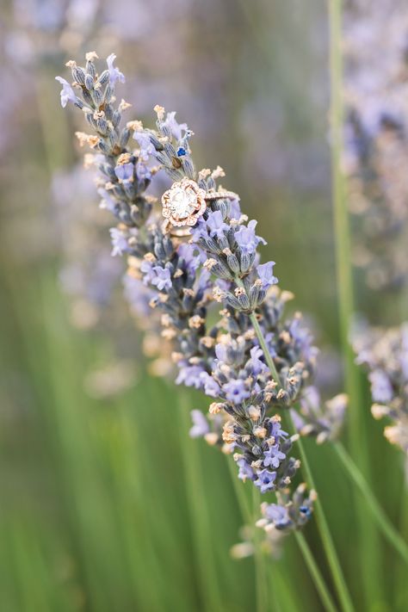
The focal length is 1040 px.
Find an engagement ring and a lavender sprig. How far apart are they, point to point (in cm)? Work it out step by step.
Engagement ring: pixel (188, 202), depth ≈ 25.0 cm
Lavender sprig: pixel (194, 281), depth ≈ 27.5 cm
Gap in the image plane ≈ 1.8 cm
Depth gap = 27.5 − 25.0 = 2.5 cm
Straight-line distance = √(gap in the image plane² + depth gap²) = √(1.8² + 2.5²) = 3.1 cm
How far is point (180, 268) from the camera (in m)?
0.270
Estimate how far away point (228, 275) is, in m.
0.257
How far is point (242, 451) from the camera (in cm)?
26.0
